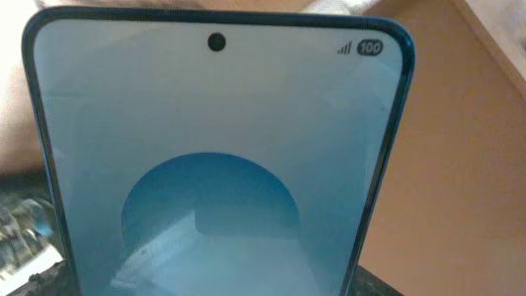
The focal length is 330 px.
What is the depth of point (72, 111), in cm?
6.7
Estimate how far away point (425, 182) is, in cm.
77.6
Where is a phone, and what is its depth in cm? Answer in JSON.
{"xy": [217, 114], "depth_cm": 6.6}
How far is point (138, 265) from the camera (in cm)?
8.4
